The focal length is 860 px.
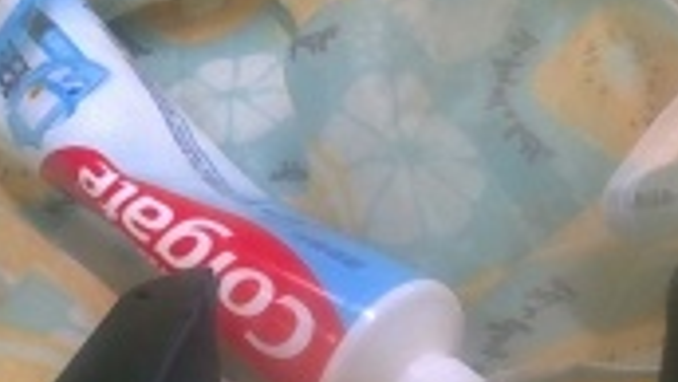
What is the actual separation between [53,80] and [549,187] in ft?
0.392

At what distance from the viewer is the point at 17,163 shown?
0.208 m

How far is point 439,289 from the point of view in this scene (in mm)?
146

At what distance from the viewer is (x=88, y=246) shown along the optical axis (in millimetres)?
201

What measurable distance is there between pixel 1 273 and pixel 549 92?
132mm

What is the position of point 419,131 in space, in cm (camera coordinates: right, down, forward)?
(1.9, -1.3, 19.9)

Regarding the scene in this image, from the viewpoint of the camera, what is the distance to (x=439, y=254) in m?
0.190

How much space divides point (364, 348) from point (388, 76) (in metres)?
0.082

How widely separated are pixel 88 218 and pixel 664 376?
14.5 cm

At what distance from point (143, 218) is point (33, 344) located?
36 mm

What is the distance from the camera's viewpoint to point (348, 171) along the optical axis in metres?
0.192

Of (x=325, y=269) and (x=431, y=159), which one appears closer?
(x=325, y=269)

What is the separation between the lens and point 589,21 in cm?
21.9

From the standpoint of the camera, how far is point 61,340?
7.04 inches

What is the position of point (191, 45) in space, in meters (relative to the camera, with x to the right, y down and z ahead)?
(-0.044, -0.043, 0.267)

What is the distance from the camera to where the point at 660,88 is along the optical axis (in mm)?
200

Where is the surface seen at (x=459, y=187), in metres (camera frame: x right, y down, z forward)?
(0.027, -0.001, 0.194)

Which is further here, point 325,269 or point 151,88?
point 151,88

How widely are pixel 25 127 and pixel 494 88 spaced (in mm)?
112

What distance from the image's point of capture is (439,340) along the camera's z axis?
14.5 cm
